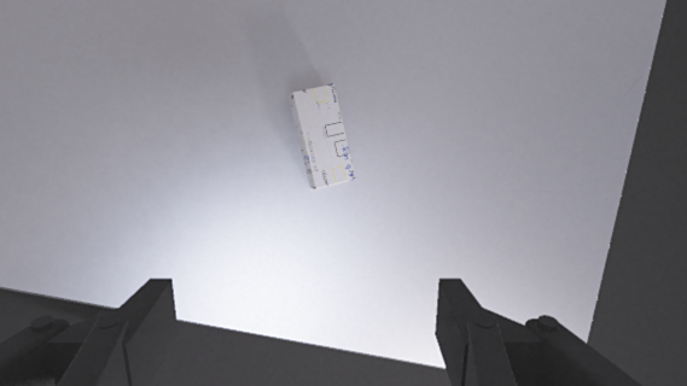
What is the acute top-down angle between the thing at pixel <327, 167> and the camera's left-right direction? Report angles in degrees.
76°.
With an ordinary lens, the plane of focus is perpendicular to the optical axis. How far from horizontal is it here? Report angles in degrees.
12°.
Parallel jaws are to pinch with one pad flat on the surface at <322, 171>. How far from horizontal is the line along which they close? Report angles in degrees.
90°.
